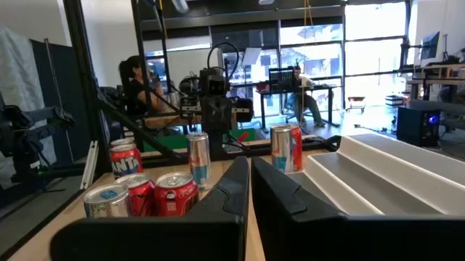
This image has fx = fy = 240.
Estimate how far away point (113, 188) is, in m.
0.295
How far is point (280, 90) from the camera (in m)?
3.967
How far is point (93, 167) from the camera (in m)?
0.692
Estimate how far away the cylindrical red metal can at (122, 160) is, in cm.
59.6
